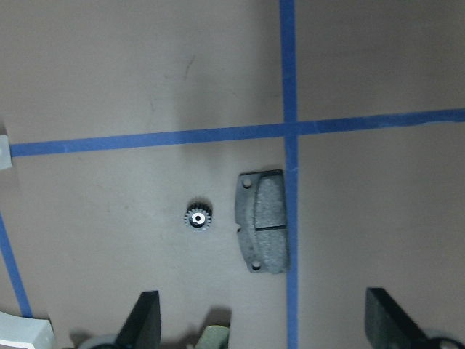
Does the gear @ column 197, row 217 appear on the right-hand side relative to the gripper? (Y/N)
N
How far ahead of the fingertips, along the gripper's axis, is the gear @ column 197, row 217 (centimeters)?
11 cm
